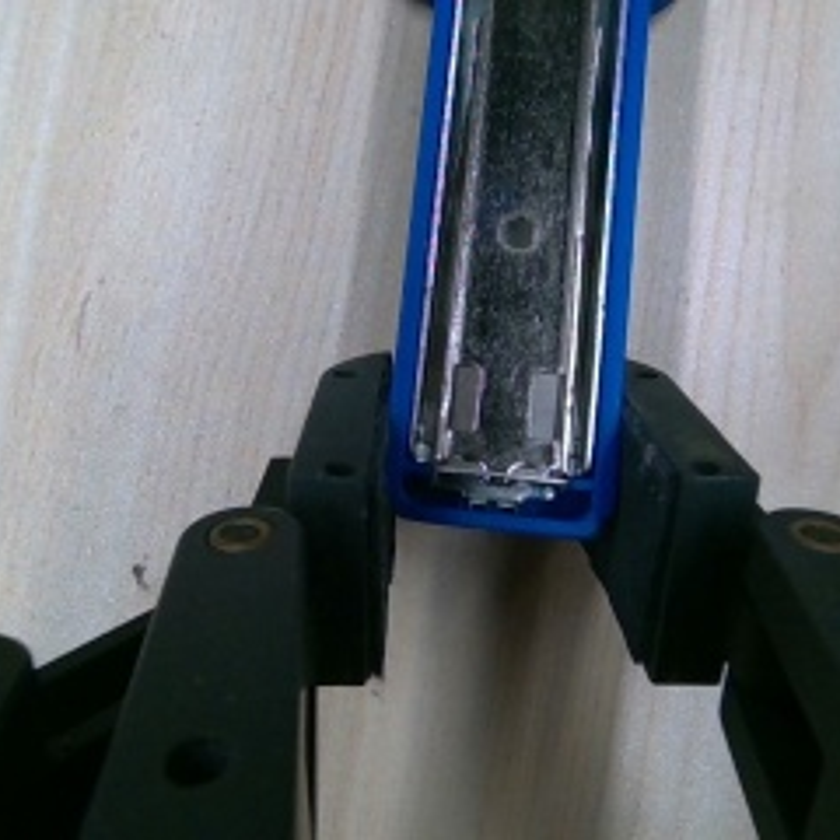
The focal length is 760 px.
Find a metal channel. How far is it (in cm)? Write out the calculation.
Pixel: (523, 204)
Endpoints: (427, 242), (602, 256)
Span in the image = √((602 − 427)² + (256 − 242)²) = 176 px
Real span ≈ 2.1 cm
Depth = focal length × real span ÷ span in the image = 760 × 2.1 ÷ 176 = 9.1 cm
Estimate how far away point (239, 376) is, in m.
0.118
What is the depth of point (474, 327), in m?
0.091
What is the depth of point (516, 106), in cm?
9.4
